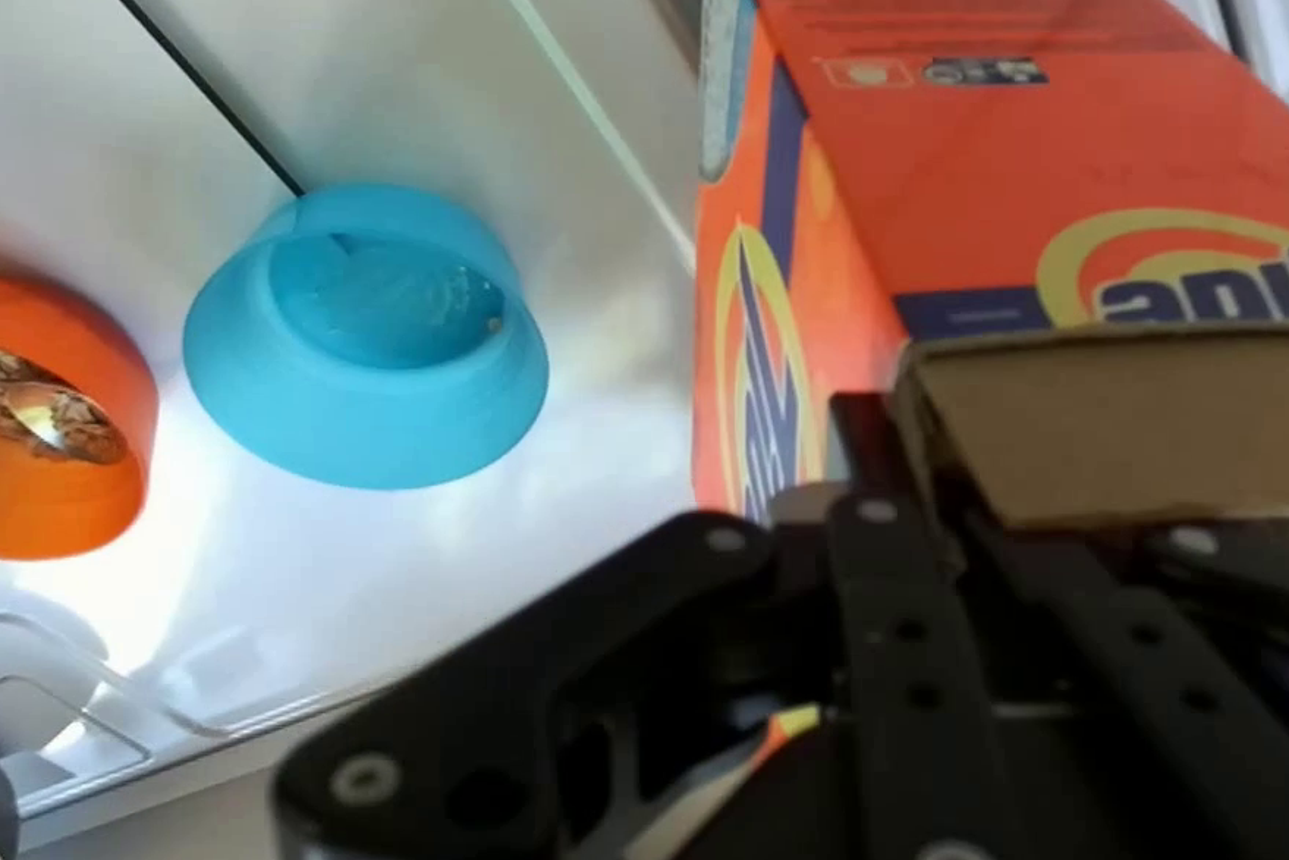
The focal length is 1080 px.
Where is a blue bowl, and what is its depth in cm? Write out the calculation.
Pixel: (367, 408)
Edges: (201, 405), (521, 285)
Size in pixels = sqrt((521 - 201)^2 + (405 - 285)^2) = 342 px
Real size: about 12.2 cm
Depth = focal length * real size / size in pixels = 1080 * 12.2 / 342 = 38.5 cm
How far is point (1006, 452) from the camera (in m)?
0.132
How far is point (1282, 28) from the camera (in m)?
0.347
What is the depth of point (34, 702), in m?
0.576
